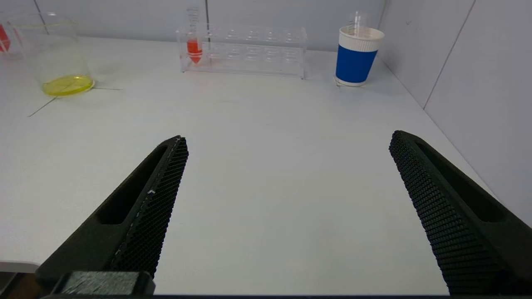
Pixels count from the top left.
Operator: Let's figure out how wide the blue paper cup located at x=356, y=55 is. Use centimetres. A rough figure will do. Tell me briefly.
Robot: About 6cm, judging by the image.
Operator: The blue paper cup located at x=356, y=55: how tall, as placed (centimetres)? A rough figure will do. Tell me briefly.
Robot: It stands 9cm high.
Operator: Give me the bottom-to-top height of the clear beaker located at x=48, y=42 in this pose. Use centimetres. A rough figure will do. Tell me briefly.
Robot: Its top is 10cm up.
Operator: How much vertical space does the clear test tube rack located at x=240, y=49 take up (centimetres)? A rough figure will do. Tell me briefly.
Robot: Its top is 5cm up.
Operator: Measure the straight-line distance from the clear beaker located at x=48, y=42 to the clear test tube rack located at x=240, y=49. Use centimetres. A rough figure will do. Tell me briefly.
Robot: It comes to 32cm.
